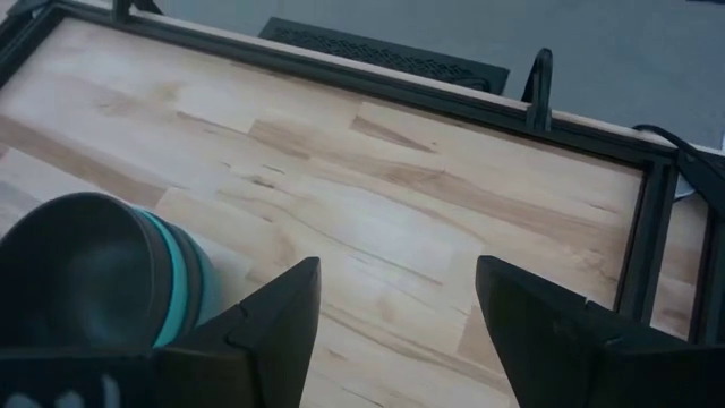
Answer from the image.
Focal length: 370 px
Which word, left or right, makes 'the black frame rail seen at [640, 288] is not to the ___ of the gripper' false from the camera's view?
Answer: Right.
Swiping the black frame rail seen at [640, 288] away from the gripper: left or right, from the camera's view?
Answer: Right.
